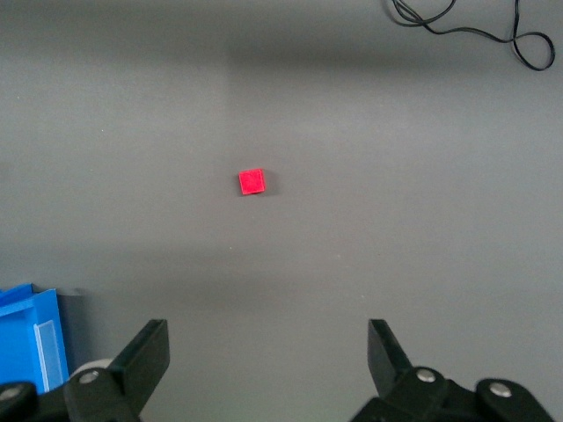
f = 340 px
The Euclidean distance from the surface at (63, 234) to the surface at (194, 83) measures 36 cm.
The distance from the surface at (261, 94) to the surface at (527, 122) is 46 cm.
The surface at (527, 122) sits 58 cm from the camera.
